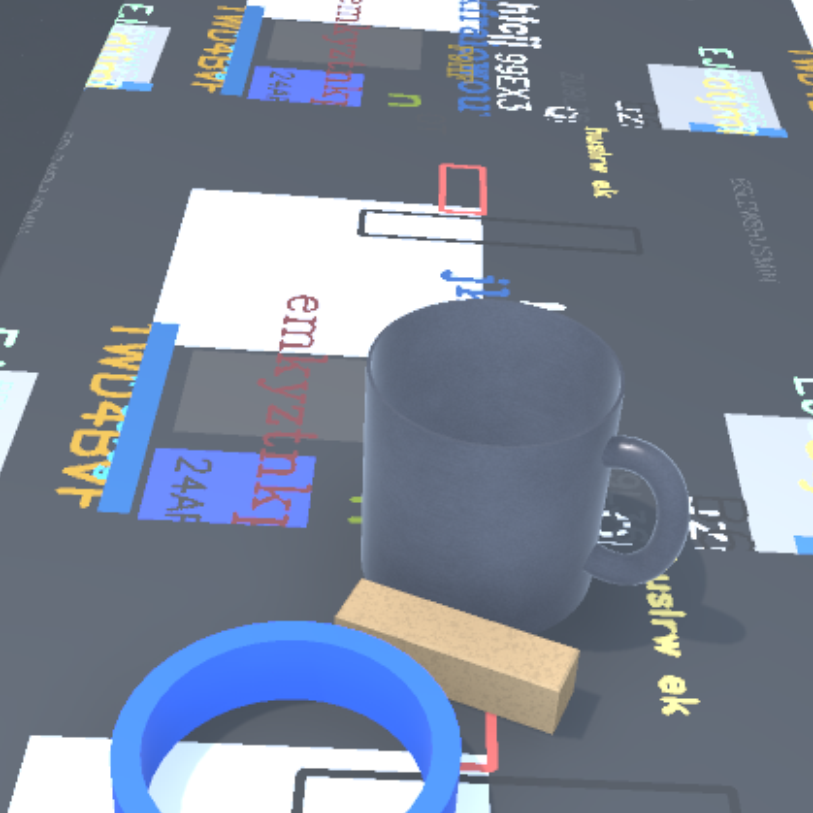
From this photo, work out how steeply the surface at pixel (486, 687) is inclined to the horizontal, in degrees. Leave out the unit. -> 90
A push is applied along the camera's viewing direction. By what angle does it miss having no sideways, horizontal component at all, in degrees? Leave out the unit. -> 54
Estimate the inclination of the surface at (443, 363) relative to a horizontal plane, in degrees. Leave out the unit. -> 89
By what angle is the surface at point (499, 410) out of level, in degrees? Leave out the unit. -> 89
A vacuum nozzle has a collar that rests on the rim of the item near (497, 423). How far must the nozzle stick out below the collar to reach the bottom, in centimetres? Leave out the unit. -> 7.3
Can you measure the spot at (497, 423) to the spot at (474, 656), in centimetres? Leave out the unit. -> 10.0
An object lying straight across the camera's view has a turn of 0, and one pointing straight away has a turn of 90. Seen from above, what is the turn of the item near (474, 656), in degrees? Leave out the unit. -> 24
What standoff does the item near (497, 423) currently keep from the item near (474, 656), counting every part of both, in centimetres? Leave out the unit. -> 0.5
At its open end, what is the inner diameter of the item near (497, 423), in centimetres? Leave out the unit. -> 7.5
